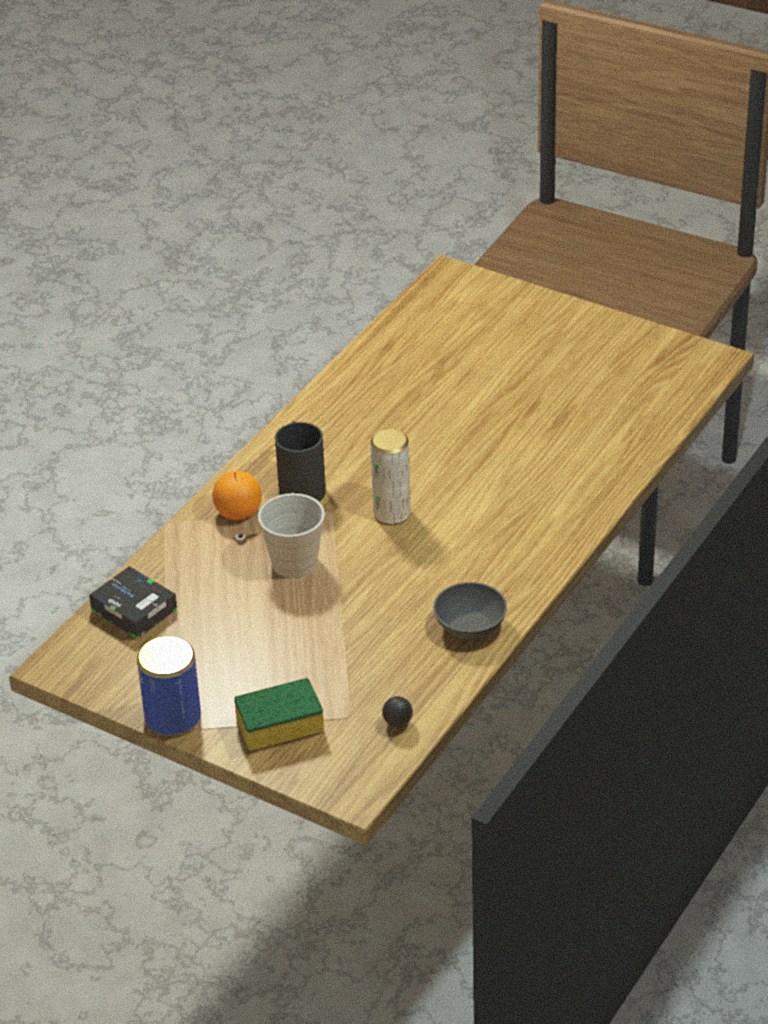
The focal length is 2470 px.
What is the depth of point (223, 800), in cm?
395.7
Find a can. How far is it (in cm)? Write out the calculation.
Location: (390, 476)
Endpoints: (372, 477), (409, 475)
Size in pixels = √((409 − 372)² + (477 − 475)²) = 37 px
Real size ≈ 5.1 cm
Depth = focal length × real size ÷ size in pixels = 2470 × 5.1 ÷ 37 = 340.5 cm
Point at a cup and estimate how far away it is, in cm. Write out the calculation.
Location: (292, 533)
Endpoints: (291, 494), (291, 577)
Size in pixels = 577 − 494 = 83 px
Real size ≈ 11.4 cm
Depth = focal length × real size ÷ size in pixels = 2470 × 11.4 ÷ 83 = 339.3 cm
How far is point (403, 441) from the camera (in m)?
3.394
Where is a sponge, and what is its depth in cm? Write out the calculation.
Location: (279, 713)
Endpoints: (238, 724), (320, 703)
Size in pixels = √((320 − 238)² + (724 − 703)²) = 85 px
Real size ≈ 10.7 cm
Depth = focal length × real size ÷ size in pixels = 2470 × 10.7 ÷ 85 = 310.9 cm
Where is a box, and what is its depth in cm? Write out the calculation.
Location: (133, 602)
Endpoints: (105, 584), (162, 619)
Size in pixels = √((162 − 105)² + (619 − 584)²) = 67 px
Real size ≈ 9.4 cm
Depth = focal length × real size ÷ size in pixels = 2470 × 9.4 ÷ 67 = 346.5 cm
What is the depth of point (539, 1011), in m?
3.281
